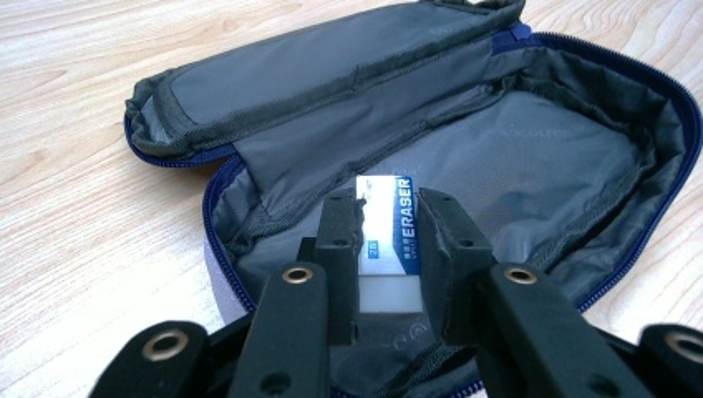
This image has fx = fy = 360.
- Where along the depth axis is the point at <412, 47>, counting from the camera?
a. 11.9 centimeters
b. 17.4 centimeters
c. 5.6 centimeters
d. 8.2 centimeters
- b.
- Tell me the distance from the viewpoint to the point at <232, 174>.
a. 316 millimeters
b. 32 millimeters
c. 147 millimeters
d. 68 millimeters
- c.
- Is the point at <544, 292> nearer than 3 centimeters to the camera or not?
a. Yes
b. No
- b.
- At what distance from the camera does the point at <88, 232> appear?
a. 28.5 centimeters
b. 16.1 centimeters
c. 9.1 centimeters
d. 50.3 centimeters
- b.
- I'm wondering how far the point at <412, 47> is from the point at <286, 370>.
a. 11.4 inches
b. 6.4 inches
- b.
